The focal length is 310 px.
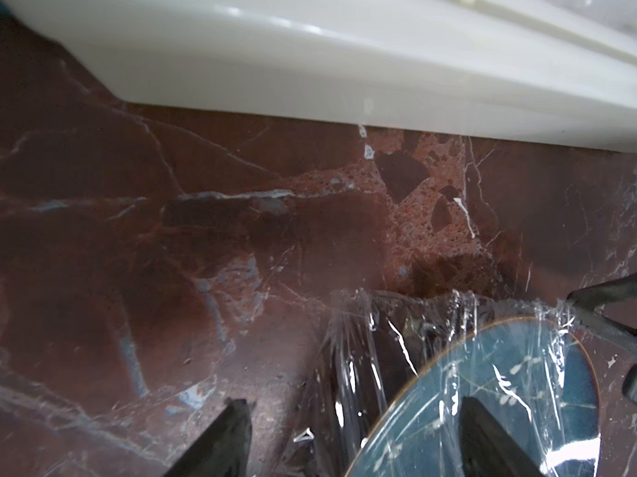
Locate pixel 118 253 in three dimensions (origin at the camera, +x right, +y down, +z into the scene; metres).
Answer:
(-0.068, 0.005, 0.116)

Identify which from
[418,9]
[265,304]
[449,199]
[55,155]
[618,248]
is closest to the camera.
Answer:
[418,9]

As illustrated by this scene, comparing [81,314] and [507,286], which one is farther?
[507,286]

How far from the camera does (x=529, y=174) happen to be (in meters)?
0.18

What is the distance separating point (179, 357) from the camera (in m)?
0.13

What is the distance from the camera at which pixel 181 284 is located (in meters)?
0.12

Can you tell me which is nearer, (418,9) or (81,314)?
(418,9)

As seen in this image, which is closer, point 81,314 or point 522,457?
point 522,457

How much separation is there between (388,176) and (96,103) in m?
0.11

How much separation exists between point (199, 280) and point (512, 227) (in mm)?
178

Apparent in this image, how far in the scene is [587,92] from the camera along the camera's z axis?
0.08 metres

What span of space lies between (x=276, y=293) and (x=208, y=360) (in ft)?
0.12

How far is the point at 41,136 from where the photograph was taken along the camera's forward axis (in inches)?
4.17

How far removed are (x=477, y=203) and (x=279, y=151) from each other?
0.12 meters

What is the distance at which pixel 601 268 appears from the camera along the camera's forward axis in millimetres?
225

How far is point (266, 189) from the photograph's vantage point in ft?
0.43

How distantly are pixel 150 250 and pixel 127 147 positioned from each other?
0.03 meters

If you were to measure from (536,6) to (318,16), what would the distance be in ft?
0.19

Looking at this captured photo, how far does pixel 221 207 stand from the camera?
0.12m

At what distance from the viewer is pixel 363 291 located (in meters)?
0.15

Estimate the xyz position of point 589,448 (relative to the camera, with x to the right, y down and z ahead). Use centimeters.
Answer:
(18.6, 13.5, 19.3)

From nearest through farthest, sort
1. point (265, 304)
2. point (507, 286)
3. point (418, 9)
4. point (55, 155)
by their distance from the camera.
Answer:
point (418, 9) → point (55, 155) → point (265, 304) → point (507, 286)

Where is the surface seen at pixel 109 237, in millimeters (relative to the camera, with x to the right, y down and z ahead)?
(-69, 0, 115)
